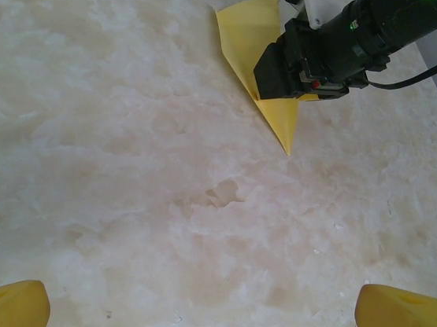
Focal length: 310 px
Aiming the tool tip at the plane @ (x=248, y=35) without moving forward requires 5.8 centimetres to the right and 7.3 centimetres up.
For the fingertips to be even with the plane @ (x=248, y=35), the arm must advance 36.0 centimetres.
